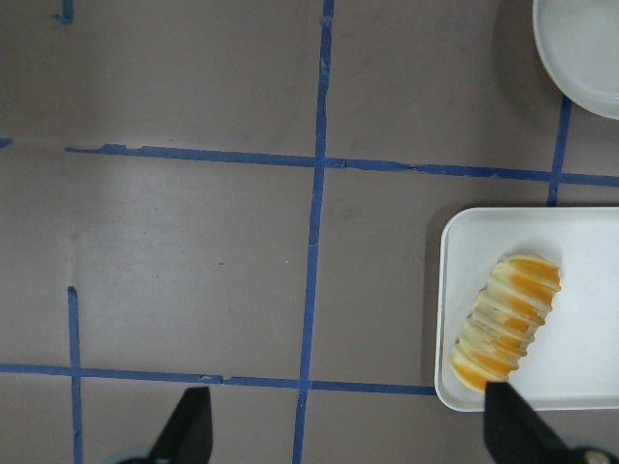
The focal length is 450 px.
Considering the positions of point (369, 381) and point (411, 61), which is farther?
point (369, 381)

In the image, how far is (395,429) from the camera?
19.63 inches

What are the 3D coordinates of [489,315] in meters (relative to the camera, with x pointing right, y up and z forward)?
(0.172, -0.086, 0.441)

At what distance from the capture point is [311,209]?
453 mm

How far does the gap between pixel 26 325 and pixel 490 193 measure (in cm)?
50.2

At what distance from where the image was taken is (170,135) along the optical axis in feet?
1.434

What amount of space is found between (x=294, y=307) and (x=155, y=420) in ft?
0.664

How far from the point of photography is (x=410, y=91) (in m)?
0.434

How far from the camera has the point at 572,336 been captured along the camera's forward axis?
48.1cm

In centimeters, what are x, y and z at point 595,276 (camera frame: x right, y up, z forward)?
(29.5, -5.1, 46.9)

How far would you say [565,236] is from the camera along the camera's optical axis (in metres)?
0.461

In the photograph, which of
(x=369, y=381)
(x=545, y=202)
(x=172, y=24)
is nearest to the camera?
(x=172, y=24)

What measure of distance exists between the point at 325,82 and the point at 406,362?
305 millimetres

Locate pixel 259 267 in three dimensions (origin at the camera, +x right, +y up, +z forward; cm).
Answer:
(-5.8, -4.0, 46.3)

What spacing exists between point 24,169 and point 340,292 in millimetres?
339

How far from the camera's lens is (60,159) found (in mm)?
438

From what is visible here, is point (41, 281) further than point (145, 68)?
Yes

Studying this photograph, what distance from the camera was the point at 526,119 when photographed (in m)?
0.440

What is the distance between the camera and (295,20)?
16.57 inches

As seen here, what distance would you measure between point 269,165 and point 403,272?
0.177 metres

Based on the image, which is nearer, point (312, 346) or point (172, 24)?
point (172, 24)

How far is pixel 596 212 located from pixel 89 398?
572mm

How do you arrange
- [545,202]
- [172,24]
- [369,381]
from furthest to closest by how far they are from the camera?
[369,381] → [545,202] → [172,24]
